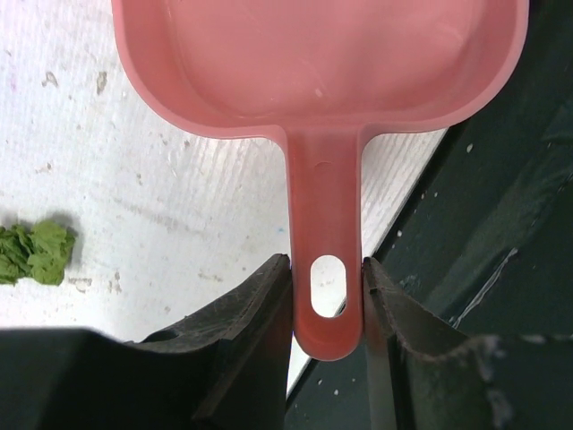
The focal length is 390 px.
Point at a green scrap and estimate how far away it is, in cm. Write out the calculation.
Position in the image: (16, 253)
Edges: (21, 225), (21, 278)
Size in the image = 278 − 225 = 53 px
Physical size ≈ 2.8 cm
Depth = focal length × physical size / size in the image = 390 × 2.8 / 53 = 20.6 cm
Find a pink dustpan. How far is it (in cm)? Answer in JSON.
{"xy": [312, 73], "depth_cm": 16.3}
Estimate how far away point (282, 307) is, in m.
0.106
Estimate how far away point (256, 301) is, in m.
0.095
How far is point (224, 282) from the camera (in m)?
0.228
